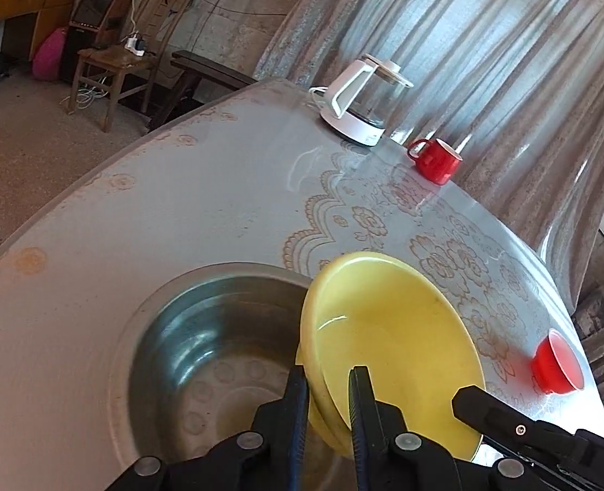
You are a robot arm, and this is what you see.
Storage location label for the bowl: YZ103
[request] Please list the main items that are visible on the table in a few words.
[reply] Metal basin, yellow bowl, kettle, red mug, red cup or bowl
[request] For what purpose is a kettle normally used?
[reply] A kettle is normally used for heating or boiling water.
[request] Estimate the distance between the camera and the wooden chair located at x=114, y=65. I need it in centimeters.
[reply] 143.0
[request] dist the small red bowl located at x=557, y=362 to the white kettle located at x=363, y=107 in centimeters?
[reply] 54.8
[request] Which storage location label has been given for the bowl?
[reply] The storage location label given for the bowl is YZ103.
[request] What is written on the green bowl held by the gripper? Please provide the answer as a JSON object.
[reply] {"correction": "The bowl held by the gripper is yellow rather than green, and no writing is visible on it."}
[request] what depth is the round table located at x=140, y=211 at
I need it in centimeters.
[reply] 26.6
